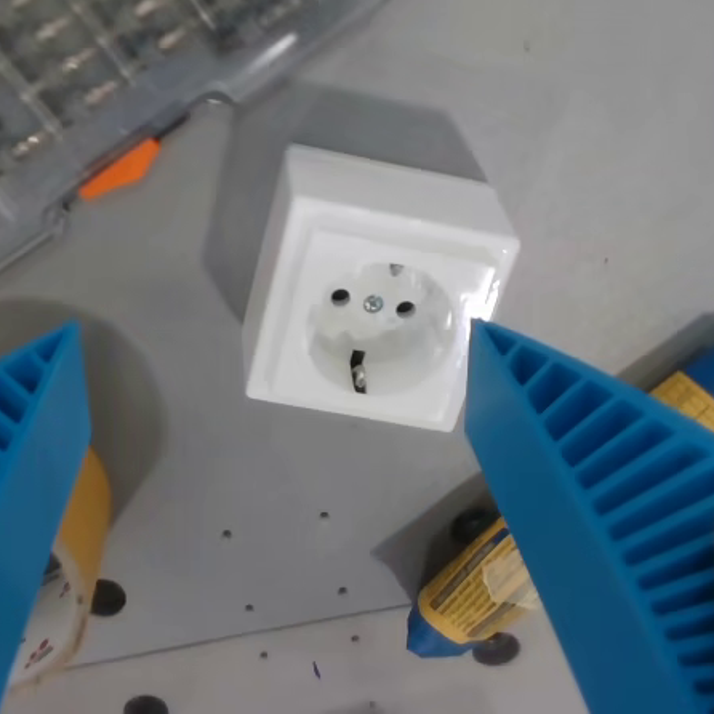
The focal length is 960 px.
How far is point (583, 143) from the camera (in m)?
0.287
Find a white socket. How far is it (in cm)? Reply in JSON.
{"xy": [383, 256], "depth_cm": 25.1}
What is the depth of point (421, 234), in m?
0.250
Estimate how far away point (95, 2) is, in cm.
25.0
